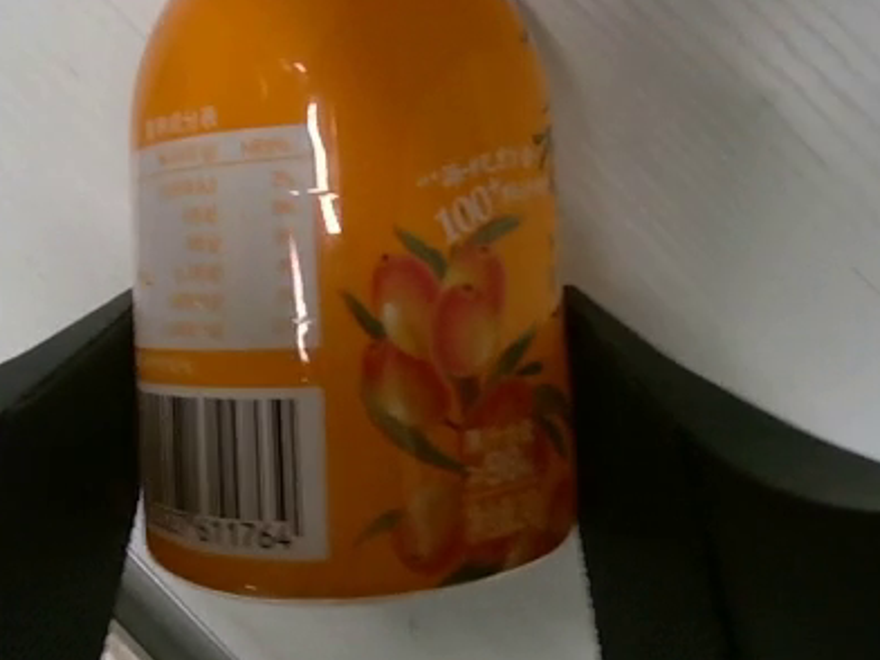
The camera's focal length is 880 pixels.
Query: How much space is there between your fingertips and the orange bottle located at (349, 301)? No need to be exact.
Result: roughly 5 cm
